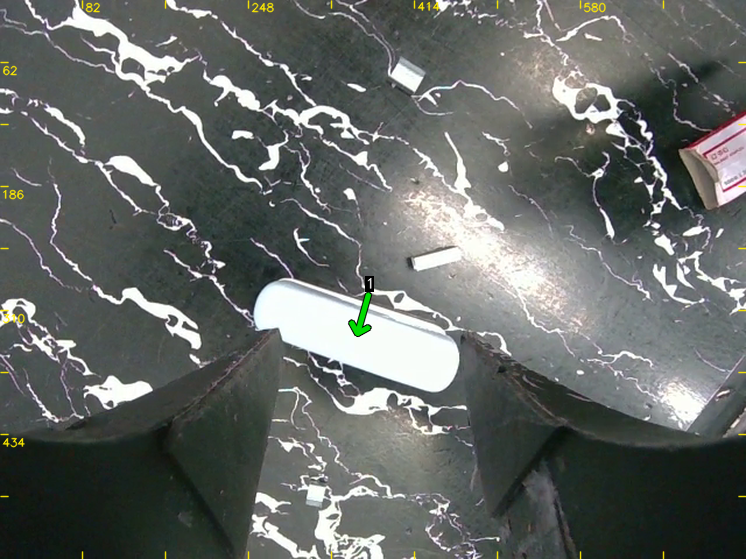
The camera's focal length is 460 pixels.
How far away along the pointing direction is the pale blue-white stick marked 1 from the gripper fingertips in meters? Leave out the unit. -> 0.043
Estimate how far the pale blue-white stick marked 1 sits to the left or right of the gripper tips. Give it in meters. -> left 0.007
